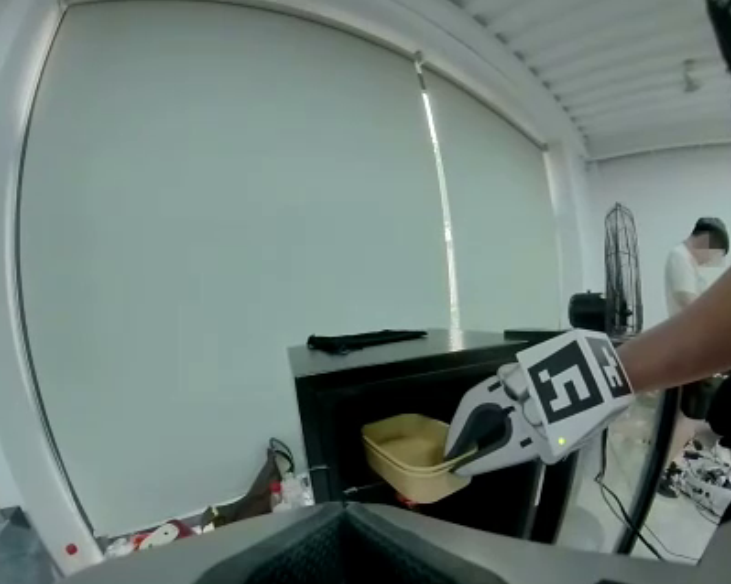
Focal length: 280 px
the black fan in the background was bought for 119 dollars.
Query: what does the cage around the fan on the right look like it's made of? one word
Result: metal
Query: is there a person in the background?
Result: yes, on the right
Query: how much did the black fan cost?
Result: the black fan cost 119 dollars.
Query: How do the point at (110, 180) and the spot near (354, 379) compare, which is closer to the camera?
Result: The nearer one is the spot near (354, 379).
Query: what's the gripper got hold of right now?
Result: a yellowish rectangular container
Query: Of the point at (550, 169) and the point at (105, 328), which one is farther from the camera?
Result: My answer is the point at (550, 169).
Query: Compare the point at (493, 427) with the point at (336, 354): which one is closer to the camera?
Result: The point at (493, 427), it seems.
